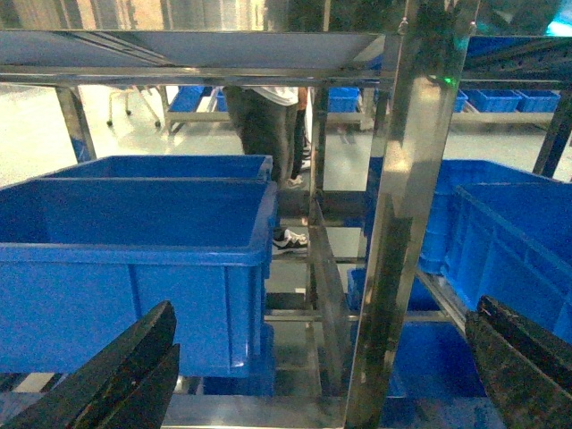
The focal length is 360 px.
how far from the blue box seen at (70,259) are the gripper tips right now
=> Close to 0.348 metres.
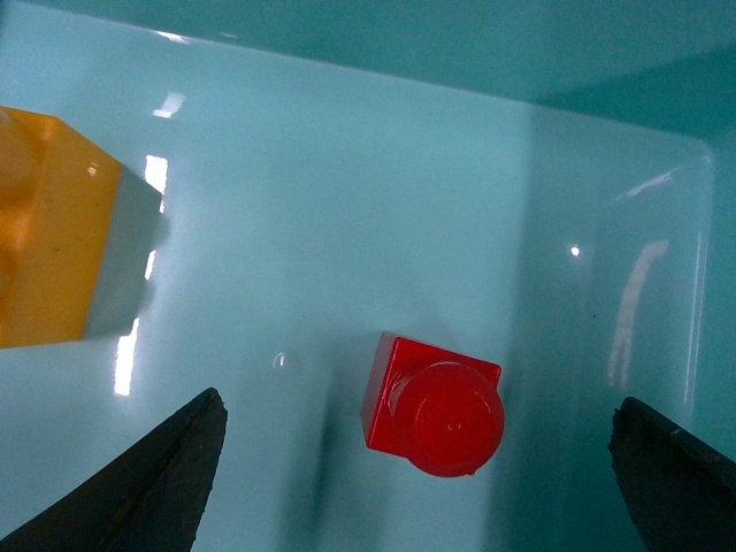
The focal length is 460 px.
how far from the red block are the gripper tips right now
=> Close to 0.009 metres.
